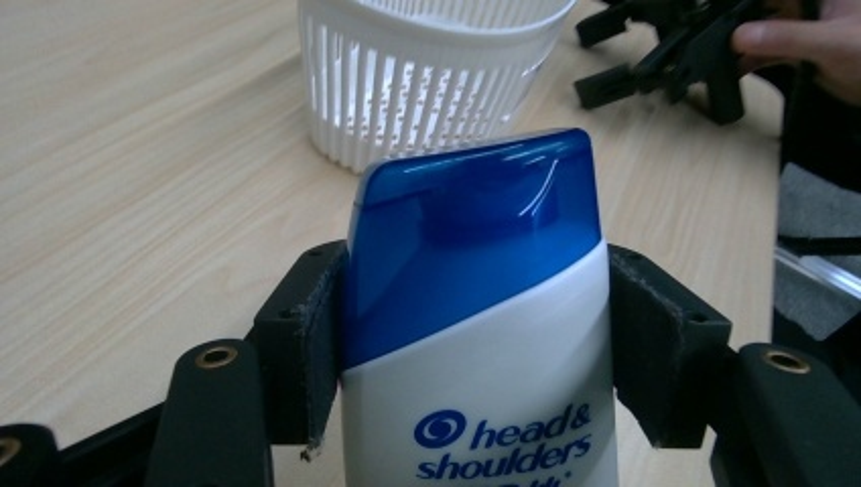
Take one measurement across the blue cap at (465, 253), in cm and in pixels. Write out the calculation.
Actual size ≈ 2.8 cm
Edges: (447, 152), (476, 312)
Size in pixels = sqrt((476 - 447)^2 + (312 - 152)^2) = 163 px
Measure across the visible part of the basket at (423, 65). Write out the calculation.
Actual size ≈ 11.1 cm
Edges: (307, 86), (528, 86)
Size in pixels = 528 - 307 = 221 px
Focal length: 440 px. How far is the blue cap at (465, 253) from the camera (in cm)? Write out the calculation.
Distance from the camera = focal length * actual size / size in pixels = 440 * 2.8 / 163 = 7.6 cm
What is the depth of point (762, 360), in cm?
6.5
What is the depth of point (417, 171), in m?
0.075
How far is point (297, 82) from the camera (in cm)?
28.9
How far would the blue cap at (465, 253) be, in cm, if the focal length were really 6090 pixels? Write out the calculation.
Distance from the camera = focal length * actual size / size in pixels = 6090 * 2.8 / 163 = 104.6 cm
